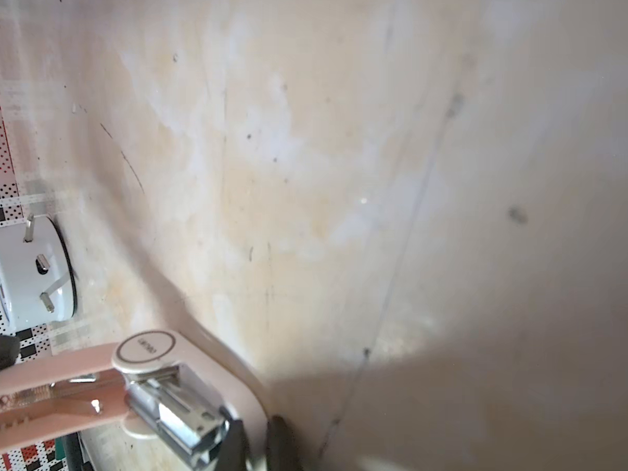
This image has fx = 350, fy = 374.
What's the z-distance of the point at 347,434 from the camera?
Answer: 7.9 cm
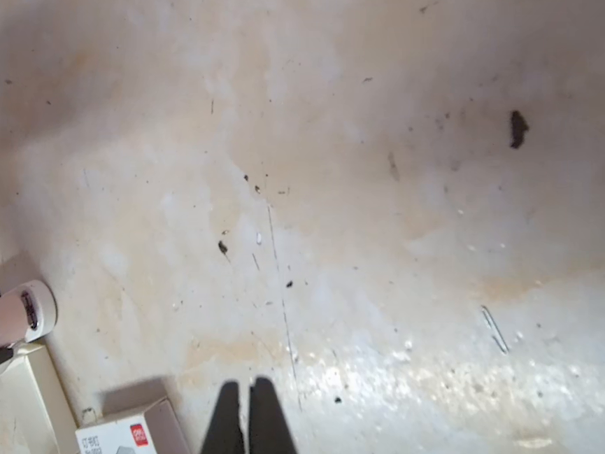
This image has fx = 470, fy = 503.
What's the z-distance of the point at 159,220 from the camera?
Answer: 19.0 cm
